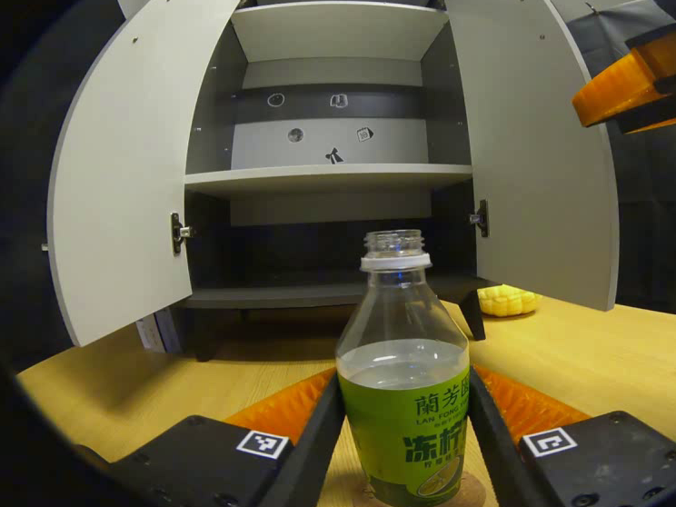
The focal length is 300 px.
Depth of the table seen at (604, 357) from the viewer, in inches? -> 11.3
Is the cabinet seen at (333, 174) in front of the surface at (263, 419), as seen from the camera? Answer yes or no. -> No.
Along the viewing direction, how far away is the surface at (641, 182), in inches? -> 21.1
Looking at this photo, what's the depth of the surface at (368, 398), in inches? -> 4.1
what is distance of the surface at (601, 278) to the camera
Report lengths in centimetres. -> 18.8
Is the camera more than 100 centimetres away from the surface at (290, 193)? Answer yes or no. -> No.
